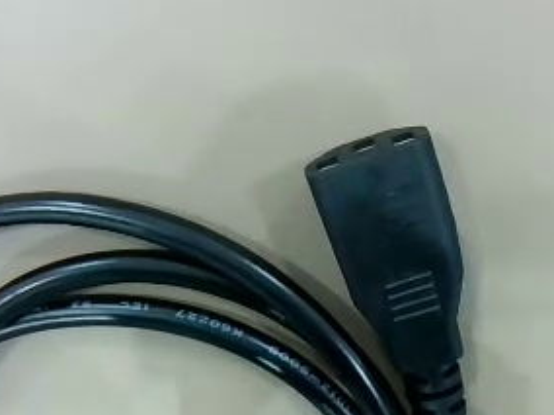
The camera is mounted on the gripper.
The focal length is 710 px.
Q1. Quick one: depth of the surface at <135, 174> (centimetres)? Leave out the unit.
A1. 14.1

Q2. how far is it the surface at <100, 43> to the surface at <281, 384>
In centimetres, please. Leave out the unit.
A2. 8.0

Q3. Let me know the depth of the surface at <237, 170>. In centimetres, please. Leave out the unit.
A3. 13.9

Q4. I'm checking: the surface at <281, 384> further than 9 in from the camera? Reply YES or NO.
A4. NO.

